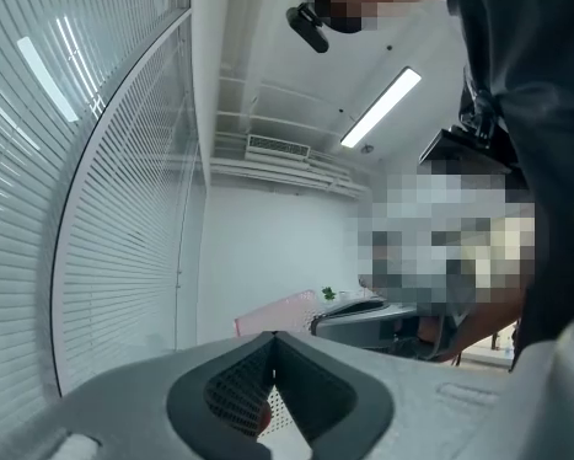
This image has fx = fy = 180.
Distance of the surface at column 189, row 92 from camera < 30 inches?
No
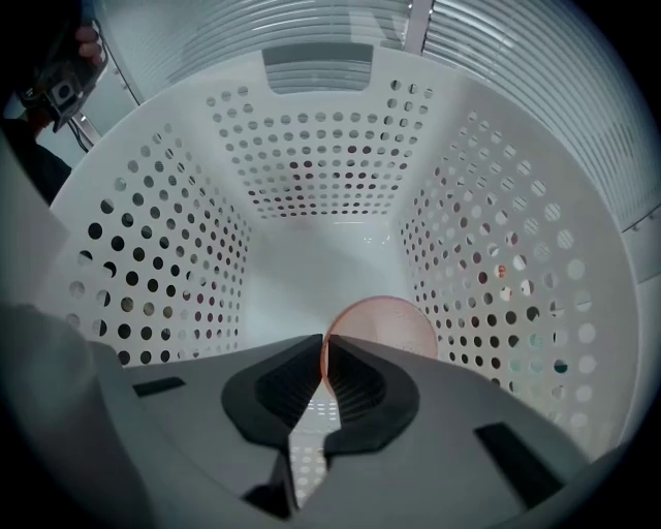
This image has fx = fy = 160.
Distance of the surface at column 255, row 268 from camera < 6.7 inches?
No
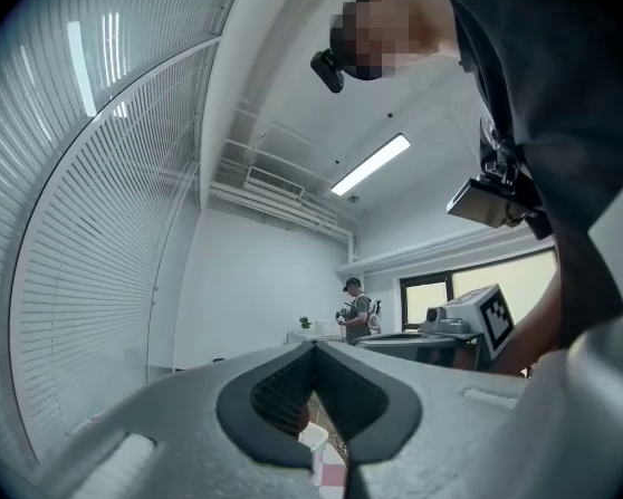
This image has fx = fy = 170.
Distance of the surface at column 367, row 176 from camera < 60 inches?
No
